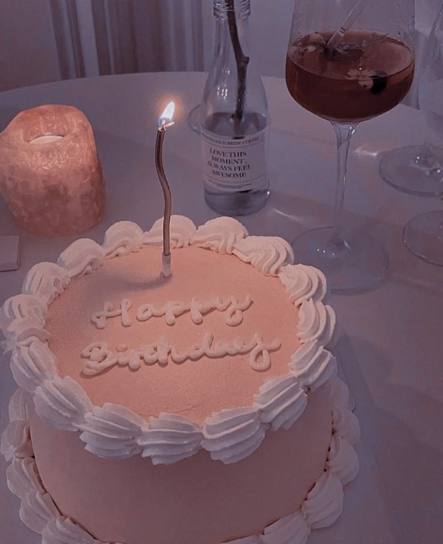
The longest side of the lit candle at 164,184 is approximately 4.4 in.
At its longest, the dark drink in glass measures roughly 3.7 in.
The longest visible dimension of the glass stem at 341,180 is 4.0 in.
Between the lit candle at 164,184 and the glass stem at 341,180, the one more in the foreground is the lit candle.
